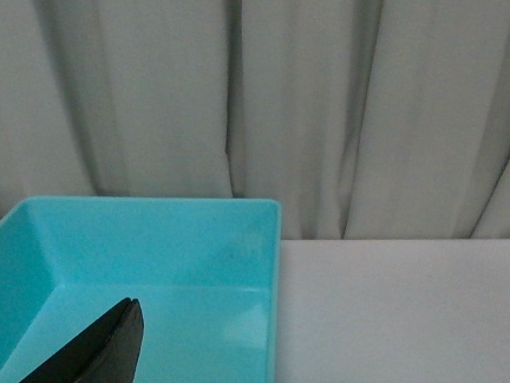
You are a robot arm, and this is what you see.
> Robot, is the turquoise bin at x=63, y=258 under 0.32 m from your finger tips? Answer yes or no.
no
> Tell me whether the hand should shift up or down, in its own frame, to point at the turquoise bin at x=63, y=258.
down
